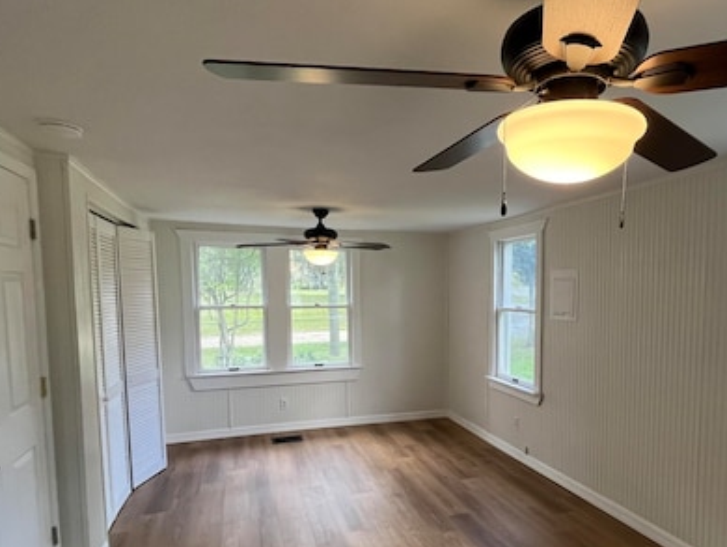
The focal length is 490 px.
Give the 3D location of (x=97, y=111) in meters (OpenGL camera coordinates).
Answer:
(-0.95, 0.58, -2.07)

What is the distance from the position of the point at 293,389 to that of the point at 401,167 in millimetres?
3521

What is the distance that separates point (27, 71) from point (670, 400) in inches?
129

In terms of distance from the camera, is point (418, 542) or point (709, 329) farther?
point (418, 542)

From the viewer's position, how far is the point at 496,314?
4.82 meters

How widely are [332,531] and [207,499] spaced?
46.0 inches

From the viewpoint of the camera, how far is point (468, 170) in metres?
2.81

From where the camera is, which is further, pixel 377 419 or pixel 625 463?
pixel 377 419

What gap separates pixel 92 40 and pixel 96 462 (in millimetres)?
2368

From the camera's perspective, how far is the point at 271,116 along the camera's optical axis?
2.03 meters

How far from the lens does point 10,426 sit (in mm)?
2286

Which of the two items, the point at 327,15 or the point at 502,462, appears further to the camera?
the point at 502,462

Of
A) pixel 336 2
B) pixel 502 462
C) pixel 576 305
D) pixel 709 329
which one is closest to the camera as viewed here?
pixel 336 2

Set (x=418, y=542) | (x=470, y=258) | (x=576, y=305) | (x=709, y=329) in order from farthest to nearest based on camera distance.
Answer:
(x=470, y=258) > (x=576, y=305) > (x=418, y=542) > (x=709, y=329)

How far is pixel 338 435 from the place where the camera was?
17.4ft

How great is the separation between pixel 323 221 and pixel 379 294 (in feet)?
4.30

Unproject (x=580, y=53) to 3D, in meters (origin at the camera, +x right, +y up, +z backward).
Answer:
(0.39, 0.38, -0.86)

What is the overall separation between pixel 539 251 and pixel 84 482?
350 centimetres

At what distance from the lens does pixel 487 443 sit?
4.81 metres

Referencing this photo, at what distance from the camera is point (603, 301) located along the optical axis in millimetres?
3289

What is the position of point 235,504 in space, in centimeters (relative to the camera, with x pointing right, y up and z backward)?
(-92, -173, -368)

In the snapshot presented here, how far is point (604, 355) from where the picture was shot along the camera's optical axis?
3238 millimetres

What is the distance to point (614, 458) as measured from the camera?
10.2 ft
